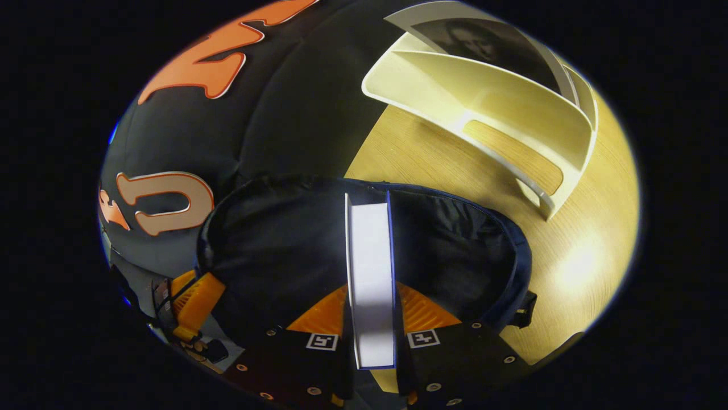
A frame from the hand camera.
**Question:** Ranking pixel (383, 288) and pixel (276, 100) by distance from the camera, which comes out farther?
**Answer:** pixel (276, 100)

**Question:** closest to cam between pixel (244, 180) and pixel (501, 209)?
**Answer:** pixel (501, 209)

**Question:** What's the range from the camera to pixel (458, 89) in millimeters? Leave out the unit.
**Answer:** 199

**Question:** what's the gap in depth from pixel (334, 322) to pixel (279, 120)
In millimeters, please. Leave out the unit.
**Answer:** 228

